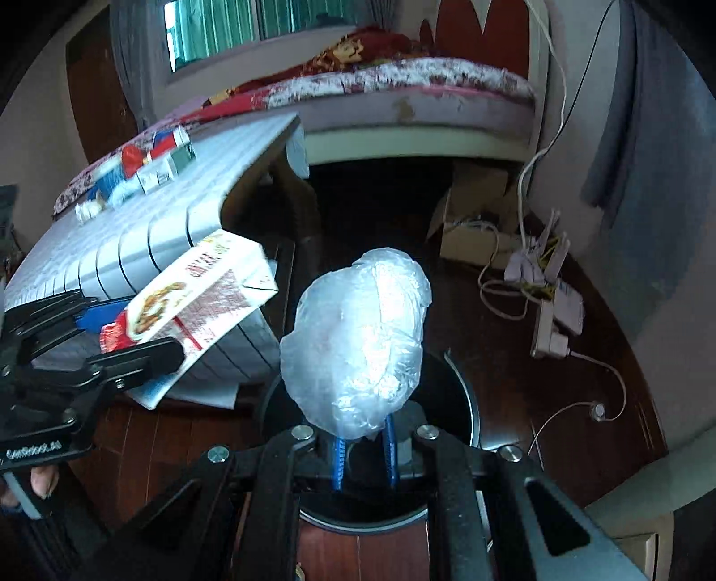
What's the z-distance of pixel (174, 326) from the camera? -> 10.8 centimetres
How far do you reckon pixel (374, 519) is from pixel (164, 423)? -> 56.2 centimetres
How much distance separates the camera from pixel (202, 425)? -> 48.6 centimetres
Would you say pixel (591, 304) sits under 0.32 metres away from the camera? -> no
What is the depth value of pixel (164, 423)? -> 48.1 centimetres
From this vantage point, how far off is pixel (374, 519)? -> 19.4 centimetres
